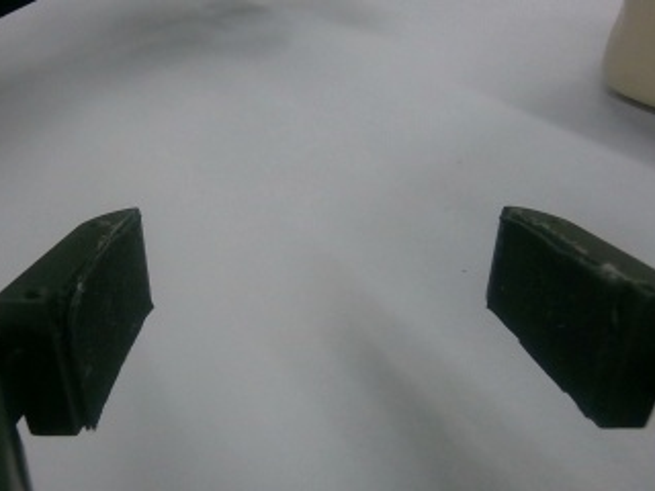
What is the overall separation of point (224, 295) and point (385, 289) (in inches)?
2.67

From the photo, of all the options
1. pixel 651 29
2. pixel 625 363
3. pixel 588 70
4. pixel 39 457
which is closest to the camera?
pixel 625 363

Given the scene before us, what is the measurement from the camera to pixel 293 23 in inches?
12.71

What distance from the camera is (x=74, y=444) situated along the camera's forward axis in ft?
0.515

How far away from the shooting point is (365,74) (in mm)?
268

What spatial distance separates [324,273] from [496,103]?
0.422 feet

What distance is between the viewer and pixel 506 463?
0.439 ft

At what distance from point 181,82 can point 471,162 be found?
0.207 metres

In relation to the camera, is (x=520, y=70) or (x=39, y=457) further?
(x=520, y=70)

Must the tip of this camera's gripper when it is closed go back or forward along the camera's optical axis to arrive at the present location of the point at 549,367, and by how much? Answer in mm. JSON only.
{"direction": "back", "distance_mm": 23}

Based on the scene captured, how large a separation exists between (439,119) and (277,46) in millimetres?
140

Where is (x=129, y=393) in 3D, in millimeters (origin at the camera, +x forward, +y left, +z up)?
(166, 77, -58)

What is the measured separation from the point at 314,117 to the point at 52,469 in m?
0.205

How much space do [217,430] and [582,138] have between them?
0.646 feet

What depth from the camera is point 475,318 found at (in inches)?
6.44

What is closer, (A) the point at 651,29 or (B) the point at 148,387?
(B) the point at 148,387

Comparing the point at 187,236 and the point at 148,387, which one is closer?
the point at 148,387

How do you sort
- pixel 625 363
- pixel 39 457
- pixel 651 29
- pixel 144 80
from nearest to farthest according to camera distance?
pixel 625 363 → pixel 39 457 → pixel 651 29 → pixel 144 80

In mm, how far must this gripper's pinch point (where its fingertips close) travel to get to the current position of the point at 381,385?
60

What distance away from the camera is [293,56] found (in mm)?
295

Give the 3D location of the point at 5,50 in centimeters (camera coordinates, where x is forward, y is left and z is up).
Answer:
(41.7, 32.4, 19.7)

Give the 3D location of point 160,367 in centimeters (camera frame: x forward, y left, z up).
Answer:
(17.1, 6.6, -4.9)

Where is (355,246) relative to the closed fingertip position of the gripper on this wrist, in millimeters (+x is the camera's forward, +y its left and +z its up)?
(79, -13, 8)

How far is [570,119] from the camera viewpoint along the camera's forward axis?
0.216 meters

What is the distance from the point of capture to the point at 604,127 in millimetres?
209

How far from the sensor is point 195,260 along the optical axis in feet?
0.661

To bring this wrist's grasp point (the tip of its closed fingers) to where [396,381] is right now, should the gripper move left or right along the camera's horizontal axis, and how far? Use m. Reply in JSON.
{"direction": "right", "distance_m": 0.024}
